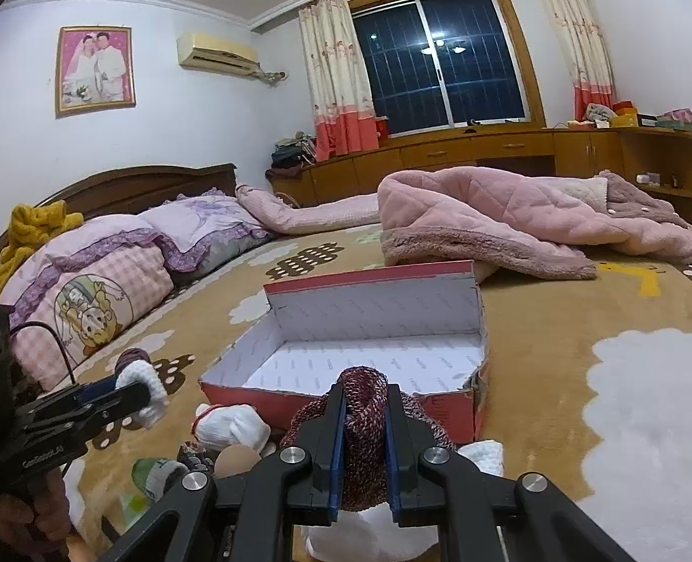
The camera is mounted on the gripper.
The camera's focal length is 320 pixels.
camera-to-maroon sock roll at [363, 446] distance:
10 centimeters
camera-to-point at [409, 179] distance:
59 centimeters
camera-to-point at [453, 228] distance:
46 centimeters
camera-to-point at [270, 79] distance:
264 centimeters
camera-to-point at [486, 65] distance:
218 centimeters
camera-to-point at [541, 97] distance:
193 centimeters
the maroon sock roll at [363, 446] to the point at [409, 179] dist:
57 centimeters
